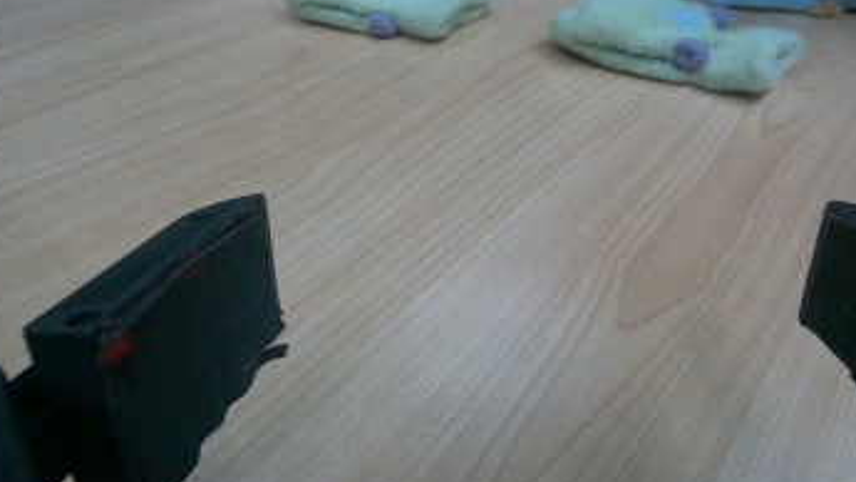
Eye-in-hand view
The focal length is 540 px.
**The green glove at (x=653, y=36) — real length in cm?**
10.6

